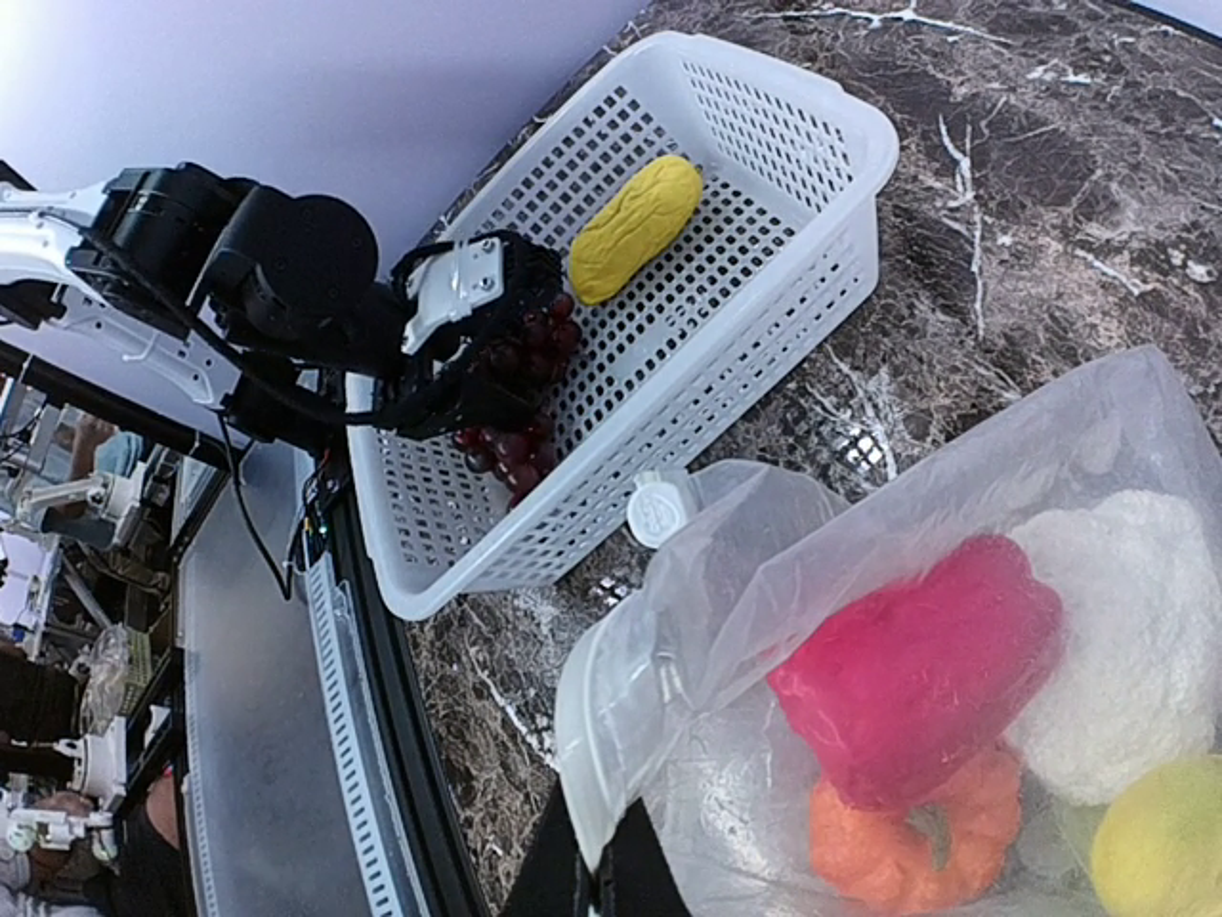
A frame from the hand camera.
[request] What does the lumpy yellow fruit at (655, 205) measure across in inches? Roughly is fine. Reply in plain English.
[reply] Looks like 2 inches.
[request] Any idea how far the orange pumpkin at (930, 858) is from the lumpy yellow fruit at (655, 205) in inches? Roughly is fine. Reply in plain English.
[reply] About 15 inches apart.
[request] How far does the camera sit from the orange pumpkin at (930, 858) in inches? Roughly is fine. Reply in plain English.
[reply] Close to 7 inches.
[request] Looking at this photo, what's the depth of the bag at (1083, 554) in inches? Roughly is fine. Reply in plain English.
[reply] Roughly 8 inches from the viewpoint.
